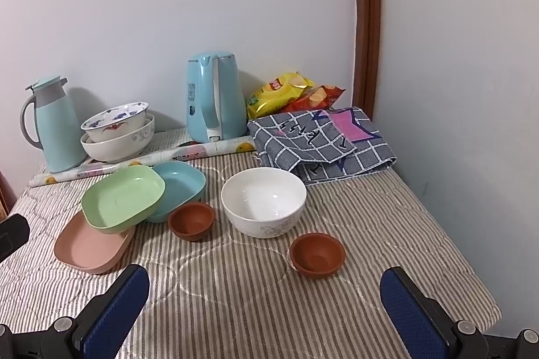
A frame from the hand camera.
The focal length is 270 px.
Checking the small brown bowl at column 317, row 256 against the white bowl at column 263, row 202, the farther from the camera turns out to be the white bowl.
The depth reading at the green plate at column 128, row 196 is 43 cm.
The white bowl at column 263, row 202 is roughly 12 cm across.
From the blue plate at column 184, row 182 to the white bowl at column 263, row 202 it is 17 cm.
